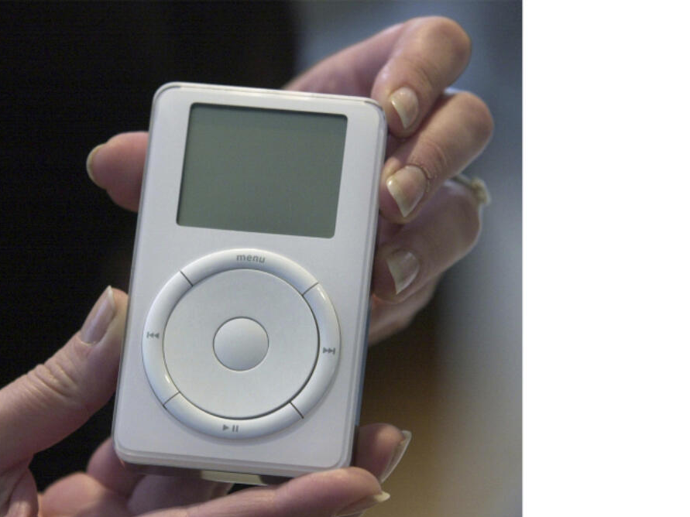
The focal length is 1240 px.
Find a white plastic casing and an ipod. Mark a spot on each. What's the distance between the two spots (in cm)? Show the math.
White plastic casing: pixel (313, 260), depth: about 32.0 cm
Ipod: pixel (249, 285), depth: about 32.0 cm
Gap in the image plane: about 1.8 cm
Depth gap = 32.0 - 32.0 = 0.0 cm
Total distance = sqrt(gap in the image plane^2 + depth gap^2) = sqrt(1.8^2 + 0.0^2) = 1.8 cm
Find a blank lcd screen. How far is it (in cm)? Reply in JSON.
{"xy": [262, 170], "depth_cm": 33.0}
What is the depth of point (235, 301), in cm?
32.0
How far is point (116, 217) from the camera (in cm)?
37.3
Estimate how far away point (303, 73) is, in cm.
38.0
